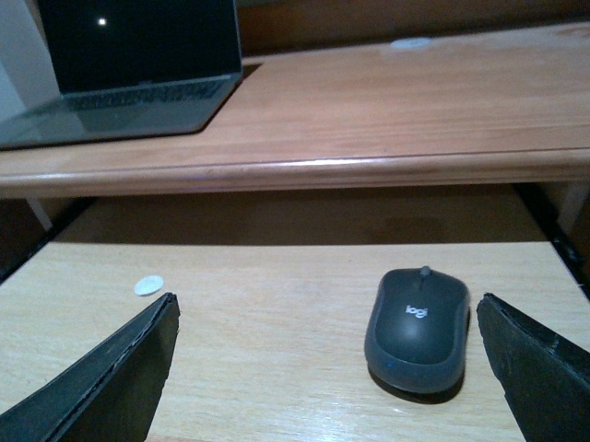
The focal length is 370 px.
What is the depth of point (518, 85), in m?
0.384
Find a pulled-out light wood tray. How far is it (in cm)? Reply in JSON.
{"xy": [268, 322], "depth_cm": 27.2}
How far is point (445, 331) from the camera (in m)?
0.206
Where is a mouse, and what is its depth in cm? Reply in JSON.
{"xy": [417, 328], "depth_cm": 20.7}
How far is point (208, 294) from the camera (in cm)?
30.5
